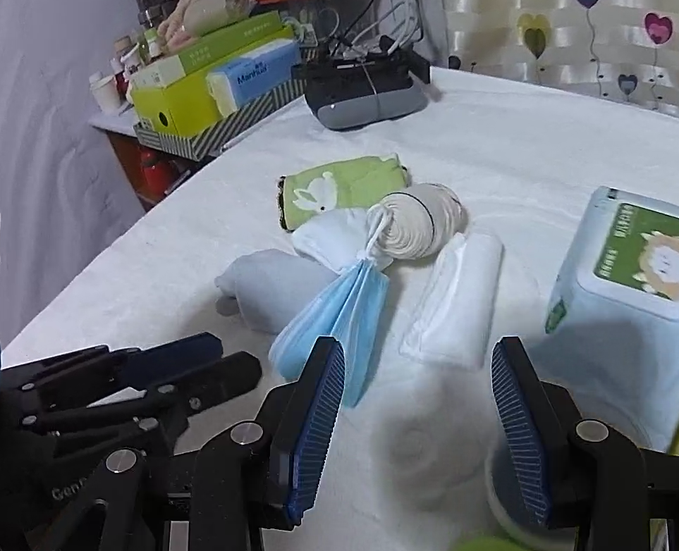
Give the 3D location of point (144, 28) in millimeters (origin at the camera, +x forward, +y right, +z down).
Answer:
(891, -523, -598)

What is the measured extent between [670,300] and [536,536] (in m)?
0.123

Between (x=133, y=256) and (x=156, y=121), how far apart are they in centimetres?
30.5

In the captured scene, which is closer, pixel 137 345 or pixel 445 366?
pixel 445 366

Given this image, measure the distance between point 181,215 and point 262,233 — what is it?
0.122 metres

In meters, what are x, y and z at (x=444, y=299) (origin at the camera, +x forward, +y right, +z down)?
(0.262, 0.064, 0.015)

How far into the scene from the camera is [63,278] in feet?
3.610

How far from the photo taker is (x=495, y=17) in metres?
0.540

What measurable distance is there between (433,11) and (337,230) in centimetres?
63.7

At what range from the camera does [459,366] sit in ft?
0.803

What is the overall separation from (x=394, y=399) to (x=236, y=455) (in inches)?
7.05

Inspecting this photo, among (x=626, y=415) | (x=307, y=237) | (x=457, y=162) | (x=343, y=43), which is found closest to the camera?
(x=626, y=415)

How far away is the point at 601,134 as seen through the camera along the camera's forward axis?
1.223 feet

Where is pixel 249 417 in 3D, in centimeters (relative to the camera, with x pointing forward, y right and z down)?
(25.9, -5.9, 8.9)

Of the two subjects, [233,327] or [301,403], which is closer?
[301,403]

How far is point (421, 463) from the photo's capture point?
0.700ft

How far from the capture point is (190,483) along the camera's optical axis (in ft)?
0.248

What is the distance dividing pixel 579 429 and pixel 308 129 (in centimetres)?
50.2

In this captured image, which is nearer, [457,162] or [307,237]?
[307,237]

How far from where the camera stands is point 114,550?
0.171 ft

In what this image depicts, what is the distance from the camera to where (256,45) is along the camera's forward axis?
2.009ft

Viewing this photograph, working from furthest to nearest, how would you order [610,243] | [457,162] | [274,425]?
[457,162] > [610,243] > [274,425]

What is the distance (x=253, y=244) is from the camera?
38.0 cm
